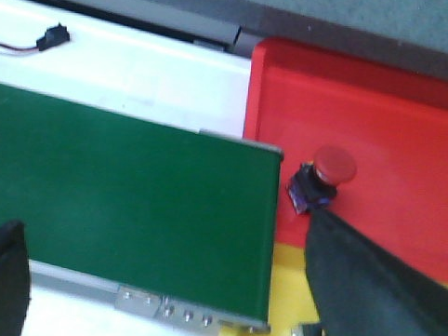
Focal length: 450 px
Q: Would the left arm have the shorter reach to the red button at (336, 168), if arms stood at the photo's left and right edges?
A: no
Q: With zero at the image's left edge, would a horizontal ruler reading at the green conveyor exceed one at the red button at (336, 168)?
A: no
